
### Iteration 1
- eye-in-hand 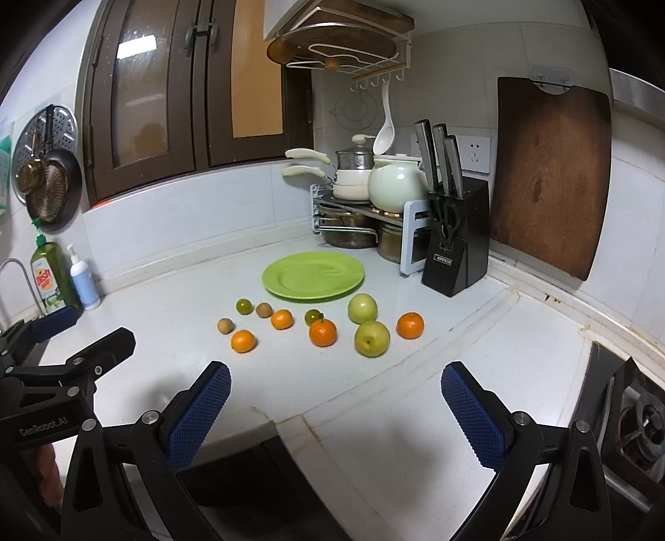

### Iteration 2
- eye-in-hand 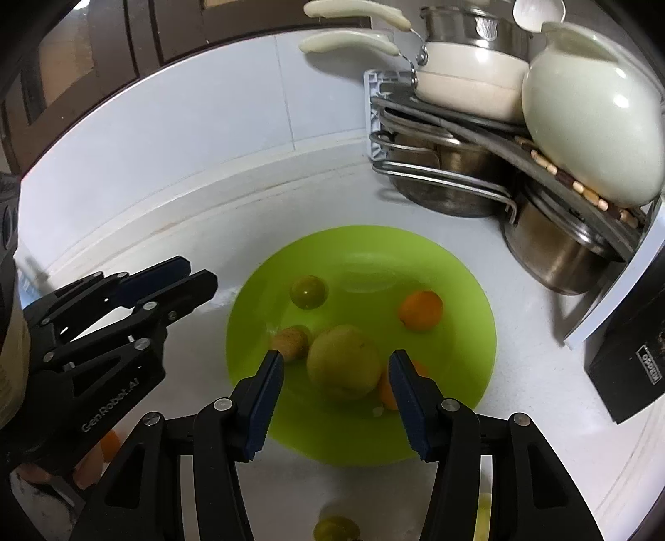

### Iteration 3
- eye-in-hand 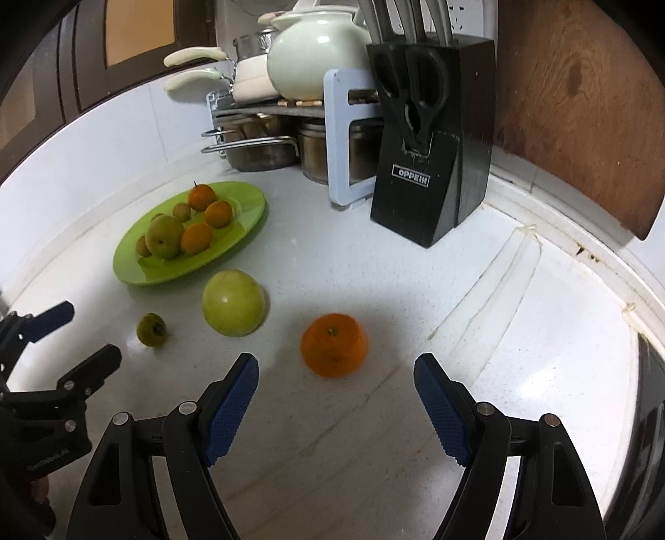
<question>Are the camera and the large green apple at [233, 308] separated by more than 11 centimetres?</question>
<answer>Yes.</answer>
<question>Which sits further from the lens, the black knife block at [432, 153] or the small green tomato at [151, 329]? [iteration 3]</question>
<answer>That's the black knife block.</answer>
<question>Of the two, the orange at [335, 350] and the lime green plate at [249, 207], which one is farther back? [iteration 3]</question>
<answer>I think the lime green plate.</answer>
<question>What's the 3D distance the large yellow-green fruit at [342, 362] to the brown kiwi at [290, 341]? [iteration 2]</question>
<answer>Around 5.3 centimetres.</answer>
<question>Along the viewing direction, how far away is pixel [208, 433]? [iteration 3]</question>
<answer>I'd estimate 6.1 centimetres.</answer>
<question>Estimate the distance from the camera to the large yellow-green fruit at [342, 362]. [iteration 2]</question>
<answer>14.6 centimetres, roughly.</answer>
